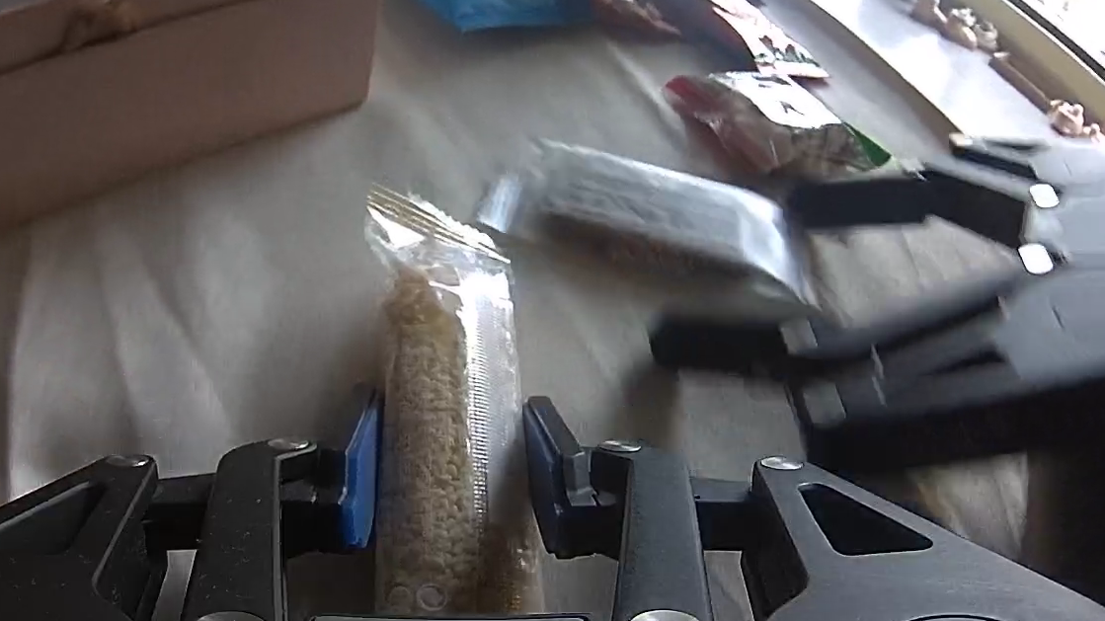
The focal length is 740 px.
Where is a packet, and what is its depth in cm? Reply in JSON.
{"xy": [456, 532], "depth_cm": 11.8}
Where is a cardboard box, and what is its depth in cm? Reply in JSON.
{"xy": [1, 24], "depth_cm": 15.2}
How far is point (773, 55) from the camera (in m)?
0.325
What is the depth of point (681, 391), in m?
0.186
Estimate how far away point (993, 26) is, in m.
2.019
